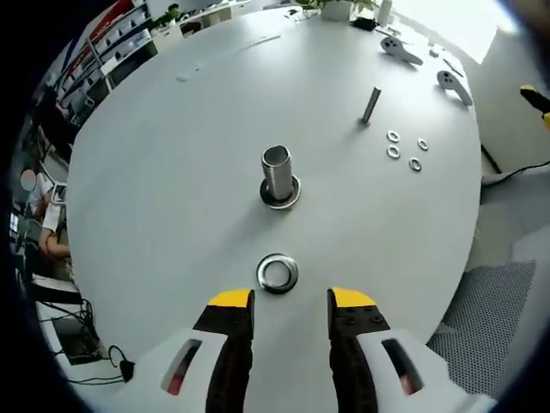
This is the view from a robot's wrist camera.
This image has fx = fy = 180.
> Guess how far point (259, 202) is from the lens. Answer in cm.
Roughly 17 cm.
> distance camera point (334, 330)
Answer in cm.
Roughly 6 cm.
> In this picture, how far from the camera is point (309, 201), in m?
Roughly 0.17 m.
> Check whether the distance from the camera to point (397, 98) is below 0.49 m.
Yes.
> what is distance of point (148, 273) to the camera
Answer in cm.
Roughly 14 cm.
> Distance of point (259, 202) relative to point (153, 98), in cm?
Roughly 36 cm.
